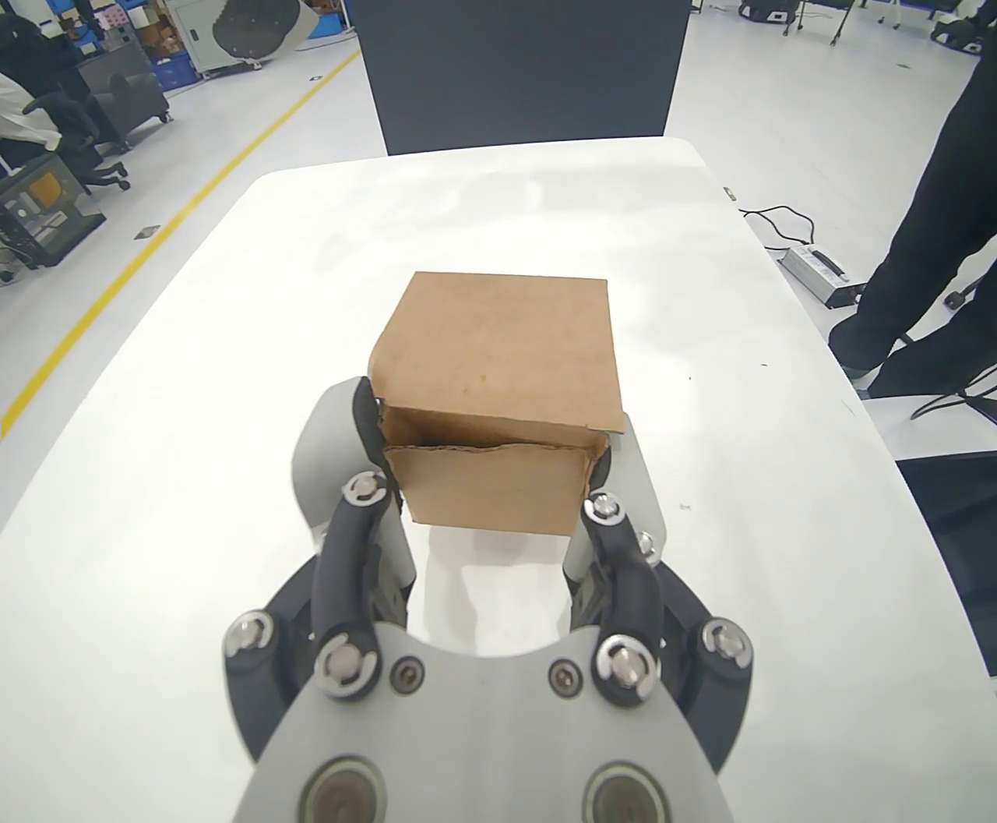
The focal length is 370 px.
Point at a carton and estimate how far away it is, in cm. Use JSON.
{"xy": [498, 359], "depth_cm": 11.9}
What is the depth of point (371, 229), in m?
0.402
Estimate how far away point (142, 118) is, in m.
2.985
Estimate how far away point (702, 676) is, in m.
0.066
